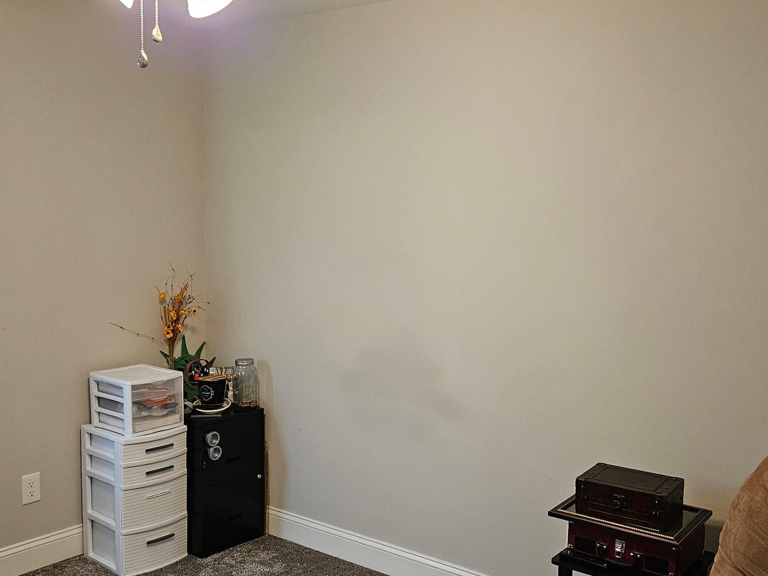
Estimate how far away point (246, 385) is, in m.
3.849
